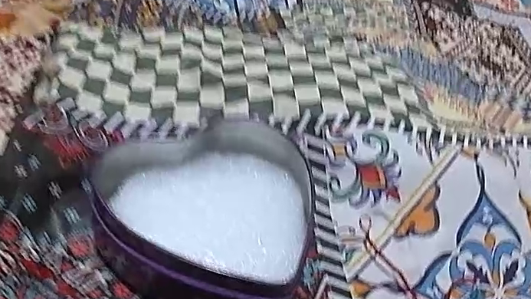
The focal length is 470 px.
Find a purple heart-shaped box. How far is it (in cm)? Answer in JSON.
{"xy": [200, 293], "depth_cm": 17.4}
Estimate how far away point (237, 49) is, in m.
0.318
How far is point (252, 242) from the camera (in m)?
0.188
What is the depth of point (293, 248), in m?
0.186
